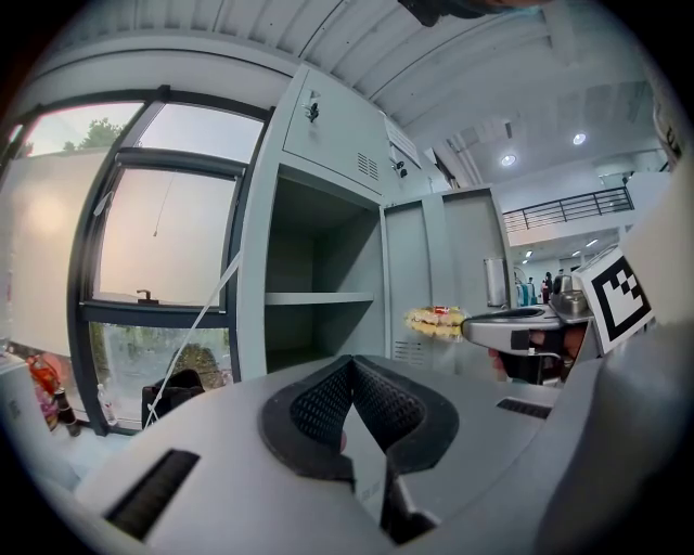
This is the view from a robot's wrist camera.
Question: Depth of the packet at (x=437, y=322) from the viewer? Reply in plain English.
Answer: Estimated at 180 millimetres.

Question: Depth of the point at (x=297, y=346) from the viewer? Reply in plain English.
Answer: Estimated at 605 millimetres.

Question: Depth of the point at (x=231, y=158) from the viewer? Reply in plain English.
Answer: Estimated at 717 millimetres.

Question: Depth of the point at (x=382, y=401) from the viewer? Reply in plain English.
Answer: Estimated at 73 millimetres.

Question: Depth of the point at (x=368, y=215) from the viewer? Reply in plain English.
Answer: Estimated at 431 millimetres.

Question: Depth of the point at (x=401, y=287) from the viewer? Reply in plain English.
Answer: Estimated at 340 millimetres.

